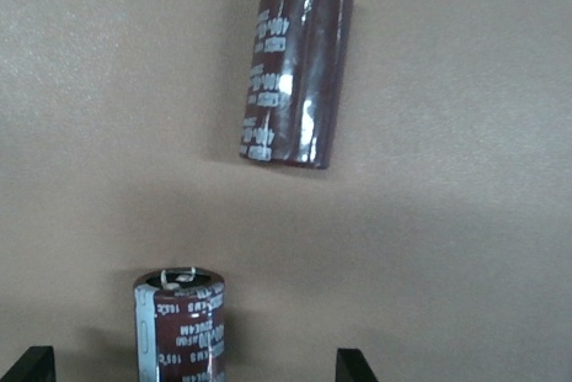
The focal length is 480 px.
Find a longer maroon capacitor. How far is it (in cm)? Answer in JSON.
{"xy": [295, 62], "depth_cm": 14.1}
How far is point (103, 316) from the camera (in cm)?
17.5
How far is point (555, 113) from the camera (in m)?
0.178
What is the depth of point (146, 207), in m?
0.172
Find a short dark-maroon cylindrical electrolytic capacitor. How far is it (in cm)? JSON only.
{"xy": [180, 349], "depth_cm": 14.9}
